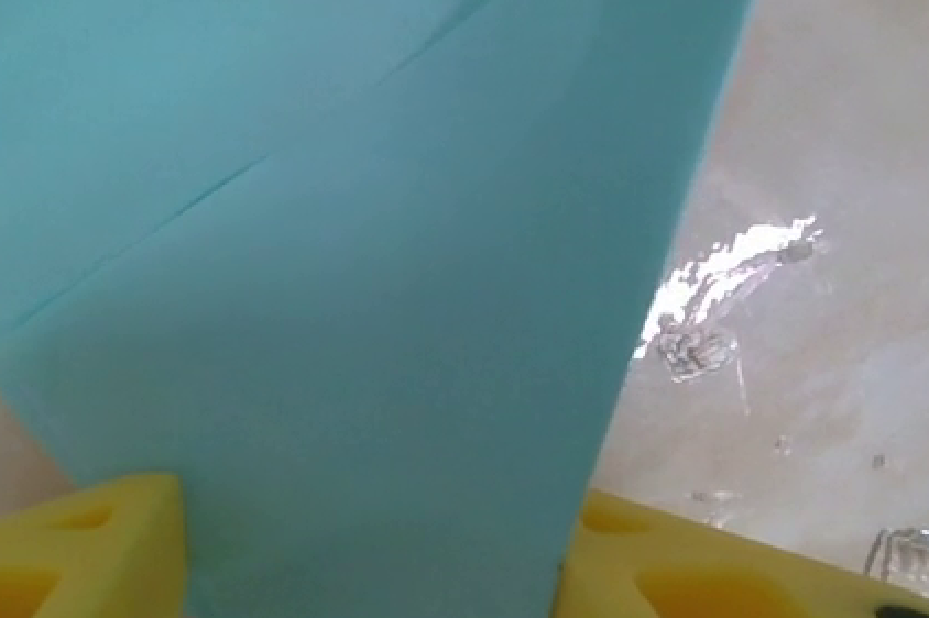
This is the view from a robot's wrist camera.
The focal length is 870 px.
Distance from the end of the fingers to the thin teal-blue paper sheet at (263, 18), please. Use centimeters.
From the end effector fingertips to the thin teal-blue paper sheet at (263, 18) it is 5.4 centimeters.
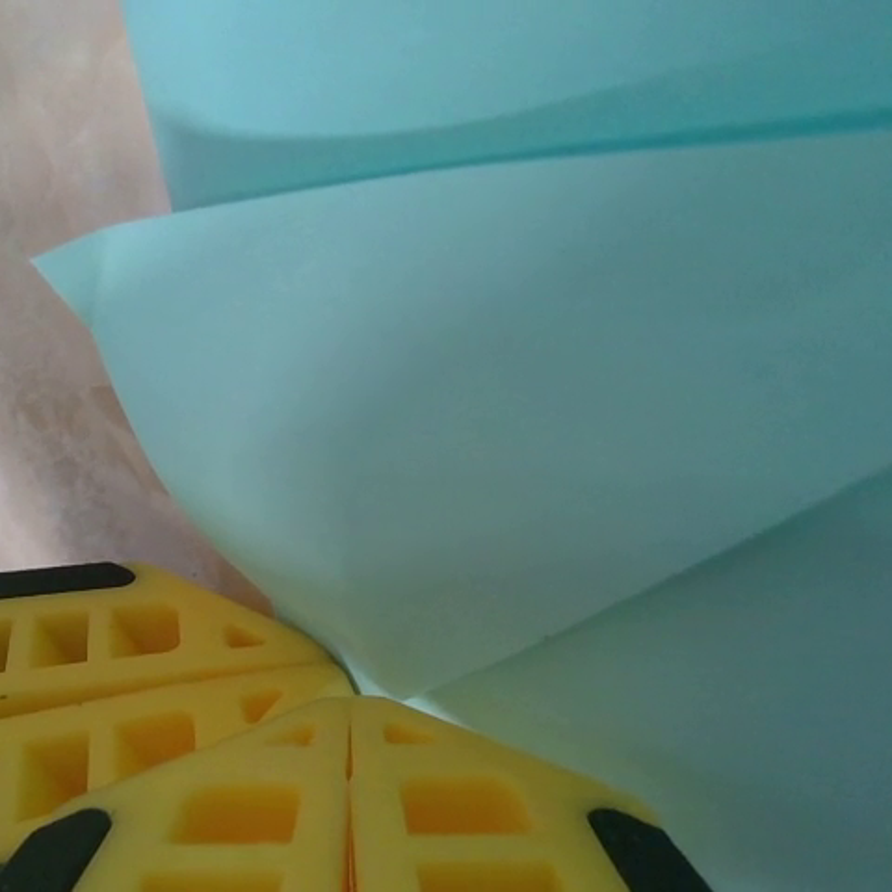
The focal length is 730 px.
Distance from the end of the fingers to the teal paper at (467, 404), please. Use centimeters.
From the end effector fingertips to the teal paper at (467, 404) it is 4.7 centimeters.
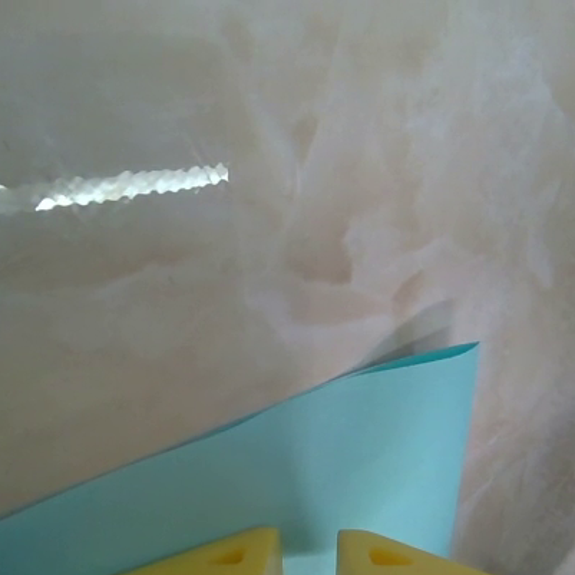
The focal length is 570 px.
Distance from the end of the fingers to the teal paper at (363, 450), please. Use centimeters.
From the end effector fingertips to the teal paper at (363, 450) it is 2.0 centimeters.
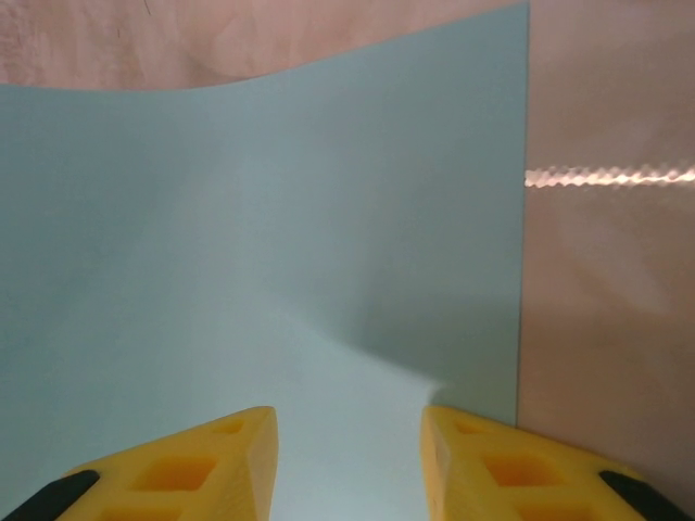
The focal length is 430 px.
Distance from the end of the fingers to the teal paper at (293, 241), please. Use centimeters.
From the end effector fingertips to the teal paper at (293, 241) it is 4.7 centimeters.
